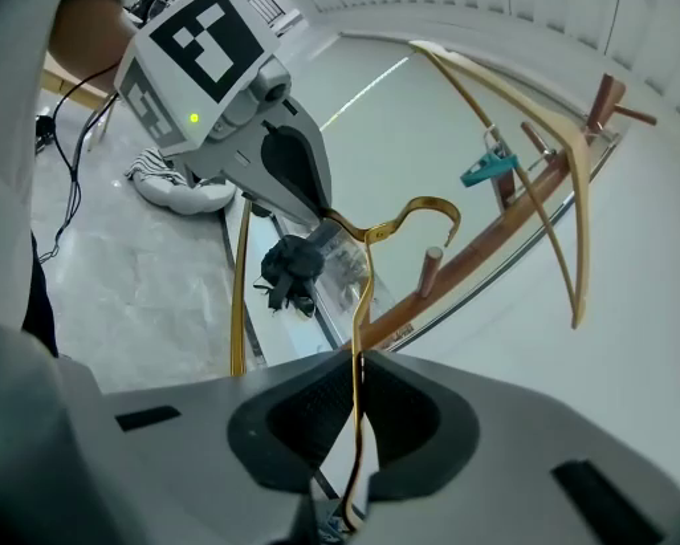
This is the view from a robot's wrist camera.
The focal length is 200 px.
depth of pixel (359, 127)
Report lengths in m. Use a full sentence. Along the camera's viewing axis, pixel (359, 127) is 1.34 m out.
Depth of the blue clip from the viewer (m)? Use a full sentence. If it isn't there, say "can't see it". The z-distance from the camera to the blue clip is 0.16 m.
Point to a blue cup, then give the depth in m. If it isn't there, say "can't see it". can't see it
